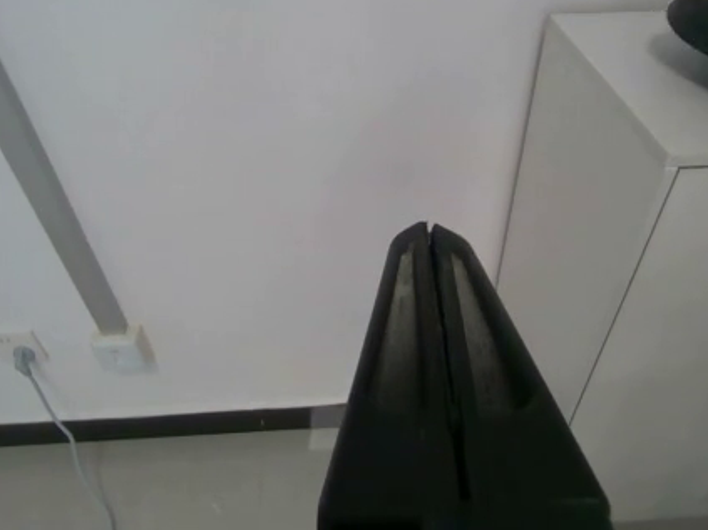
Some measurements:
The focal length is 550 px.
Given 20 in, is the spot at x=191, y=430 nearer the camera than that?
no
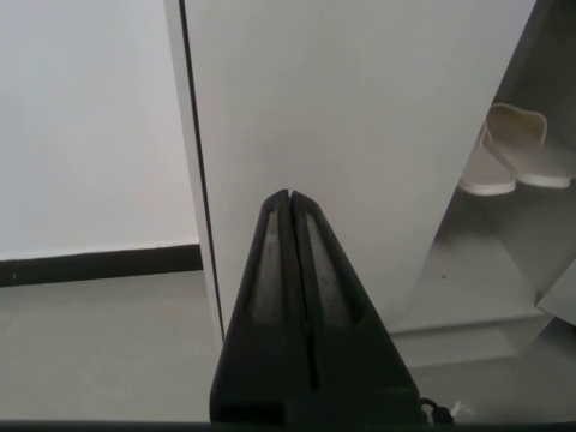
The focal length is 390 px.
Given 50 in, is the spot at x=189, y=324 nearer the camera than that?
yes
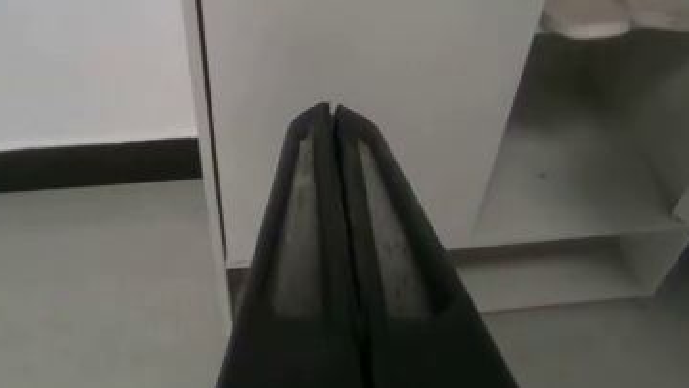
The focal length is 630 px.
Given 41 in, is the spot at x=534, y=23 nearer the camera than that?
yes
